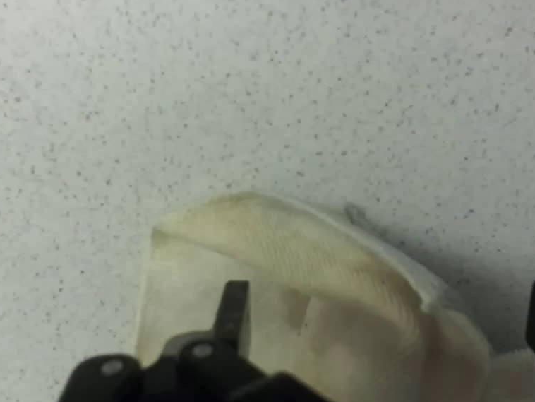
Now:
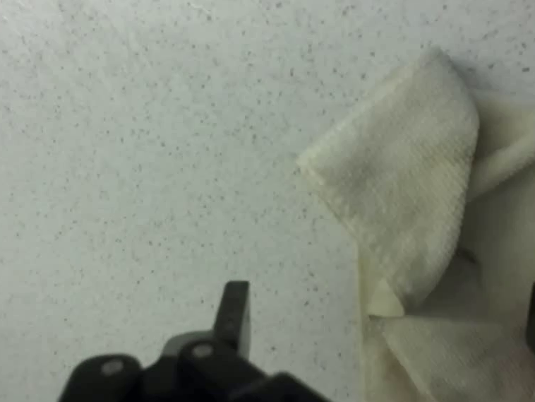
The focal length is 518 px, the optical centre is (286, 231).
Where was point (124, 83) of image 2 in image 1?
out of view
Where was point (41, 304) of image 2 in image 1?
out of view
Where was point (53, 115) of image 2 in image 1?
out of view
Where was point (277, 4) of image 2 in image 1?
[16, 99]
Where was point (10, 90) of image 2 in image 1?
out of view
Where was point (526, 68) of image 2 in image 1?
[260, 191]
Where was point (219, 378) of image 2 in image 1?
on the gripper
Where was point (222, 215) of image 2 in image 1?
out of view
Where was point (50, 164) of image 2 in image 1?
out of view
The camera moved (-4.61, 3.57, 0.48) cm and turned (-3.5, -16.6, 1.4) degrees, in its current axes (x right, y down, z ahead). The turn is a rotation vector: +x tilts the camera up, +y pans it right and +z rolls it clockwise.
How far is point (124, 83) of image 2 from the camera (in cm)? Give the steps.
Same point in image 1: out of view, so can't triangulate
Depth by eye ≈ 28.0 cm
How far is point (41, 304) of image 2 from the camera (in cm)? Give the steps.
Same point in image 1: out of view, so can't triangulate
Depth by eye ≈ 34.8 cm
